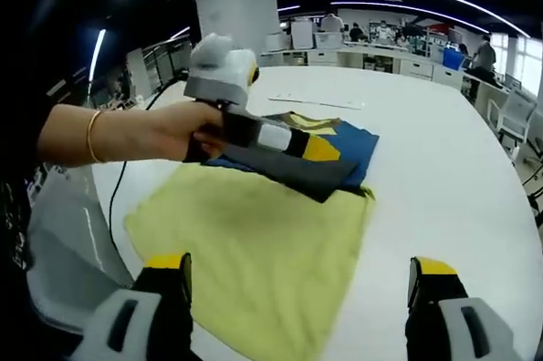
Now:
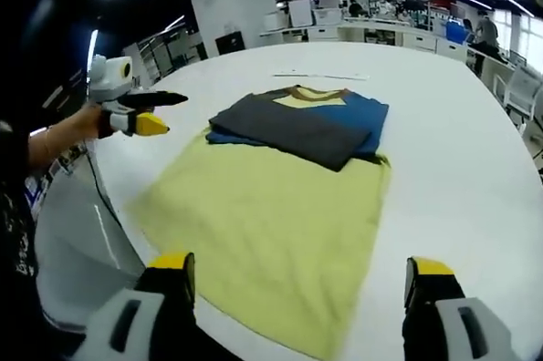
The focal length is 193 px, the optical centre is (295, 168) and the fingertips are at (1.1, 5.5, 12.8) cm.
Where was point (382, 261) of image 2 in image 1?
[360, 291]
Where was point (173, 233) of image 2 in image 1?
[162, 248]
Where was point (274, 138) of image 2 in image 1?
[263, 164]
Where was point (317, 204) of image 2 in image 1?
[299, 234]
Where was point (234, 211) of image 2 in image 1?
[221, 234]
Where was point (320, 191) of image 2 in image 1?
[304, 222]
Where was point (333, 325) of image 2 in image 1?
[308, 347]
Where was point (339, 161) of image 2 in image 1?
[324, 193]
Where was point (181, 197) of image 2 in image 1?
[171, 214]
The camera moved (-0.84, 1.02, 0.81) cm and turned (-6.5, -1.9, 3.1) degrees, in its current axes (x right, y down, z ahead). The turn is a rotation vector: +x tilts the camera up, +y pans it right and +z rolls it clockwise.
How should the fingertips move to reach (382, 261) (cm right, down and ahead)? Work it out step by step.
Same point in image 1: (360, 291)
Lens distortion: too large to triangulate
Depth by eye ≈ 15.2 cm
Right of the camera ≈ 8.1 cm
Down from the camera ≈ 8.7 cm
From the fingertips = (right, down, depth) − fingertips = (8.1, 8.7, 15.2) − (1.1, 5.5, 12.8) = (7.0, 3.2, 2.4) cm
Between the fingers? no
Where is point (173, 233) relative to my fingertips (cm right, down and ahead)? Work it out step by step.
Same point in image 1: (162, 248)
Lens distortion: too large to triangulate
Depth by eye ≈ 20.7 cm
Right of the camera ≈ -16.2 cm
Down from the camera ≈ 8.6 cm
From the fingertips = (right, down, depth) − fingertips = (-16.2, 8.6, 20.7) − (1.1, 5.5, 12.8) = (-17.3, 3.1, 7.9) cm
Between the fingers? no
